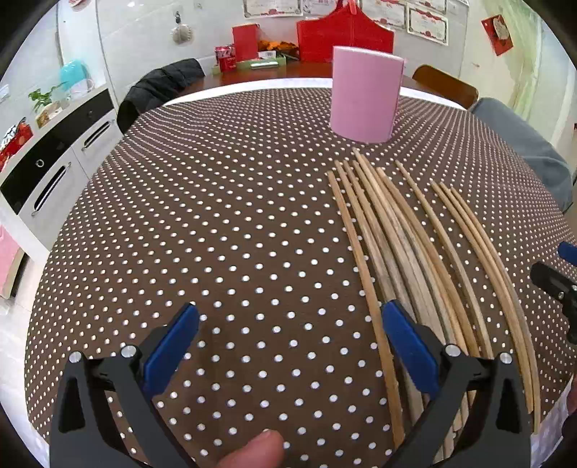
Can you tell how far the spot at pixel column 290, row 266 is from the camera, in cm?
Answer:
approx. 13.8 centimetres
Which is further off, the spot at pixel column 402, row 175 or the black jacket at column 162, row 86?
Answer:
the black jacket at column 162, row 86
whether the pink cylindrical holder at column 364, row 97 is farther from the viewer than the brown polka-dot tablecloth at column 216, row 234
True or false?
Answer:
true
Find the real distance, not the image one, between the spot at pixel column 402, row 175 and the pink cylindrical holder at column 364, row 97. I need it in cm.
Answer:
approx. 9.2 centimetres
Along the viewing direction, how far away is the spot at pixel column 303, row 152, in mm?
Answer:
approx. 214 millimetres
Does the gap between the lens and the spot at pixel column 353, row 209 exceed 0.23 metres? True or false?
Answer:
false
